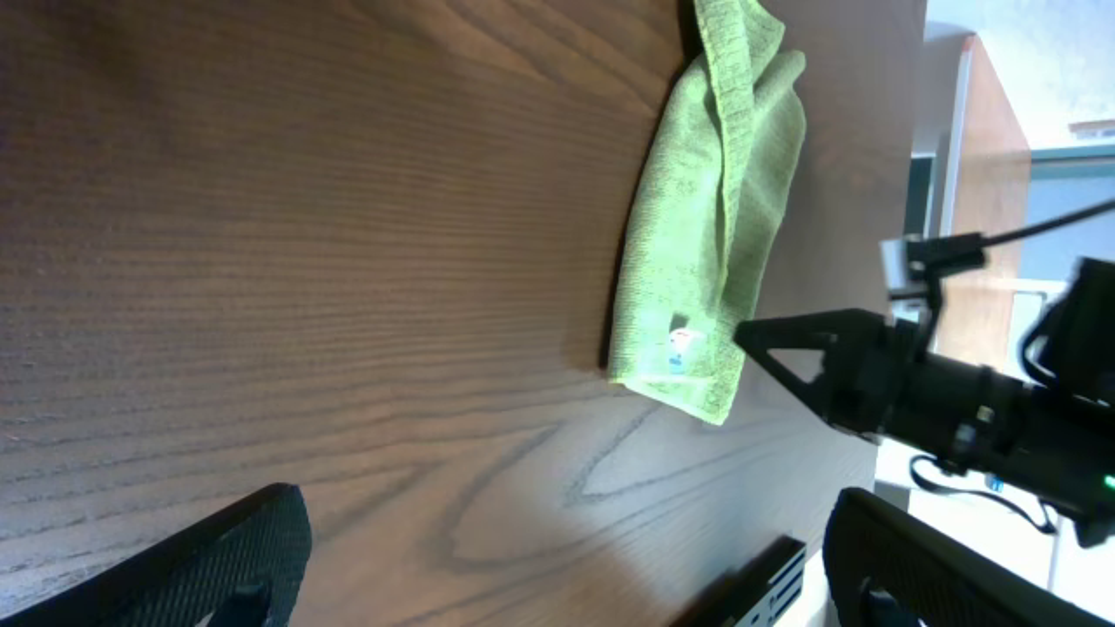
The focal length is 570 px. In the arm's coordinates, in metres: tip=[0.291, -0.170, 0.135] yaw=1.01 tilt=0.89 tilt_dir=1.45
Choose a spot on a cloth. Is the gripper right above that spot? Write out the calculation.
Cloth: at (722, 162)
Where the gripper would land: (237, 374)
Error right in the image ≈ 0.302 m
Error up in the image ≈ 0.104 m
Image right, in the arm's axes = (cos(yaw), sin(yaw)) = (cos(1.01), sin(1.01)) = (0.532, 0.847)
Image up, in the arm's axes = (-sin(yaw), cos(yaw)) = (-0.847, 0.532)
Move = error right · image right + error up · image up = 0.302 · (0.532, 0.847) + 0.104 · (-0.847, 0.532) = (0.073, 0.311) m
Target = tip + move = (0.291, -0.170) + (0.073, 0.311) = (0.364, 0.141) m
Length of the move = √(0.073² + 0.311²) = 0.319 m
Lined up (within 0.02 m)? 0.319 ≥ 0.02, so no
